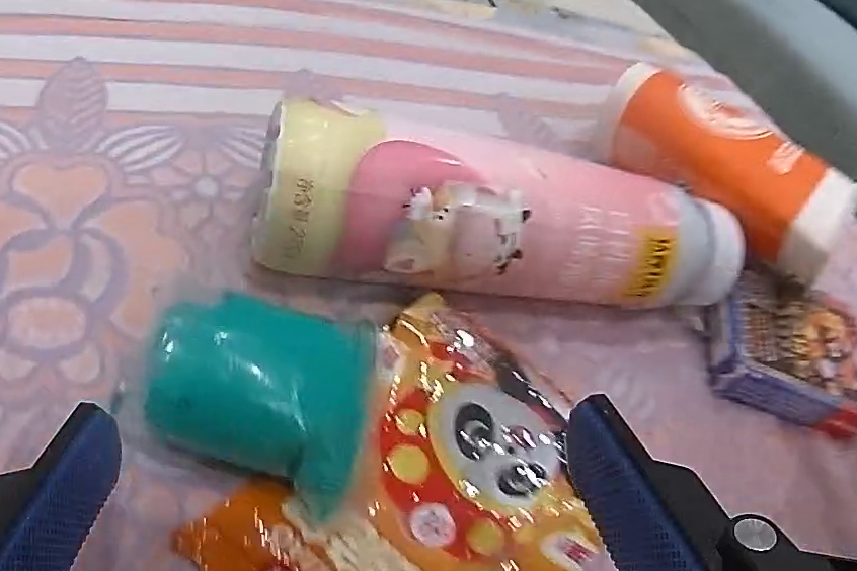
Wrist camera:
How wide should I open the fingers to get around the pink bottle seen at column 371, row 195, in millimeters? 45 mm
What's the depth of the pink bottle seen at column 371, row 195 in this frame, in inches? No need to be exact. 6 in
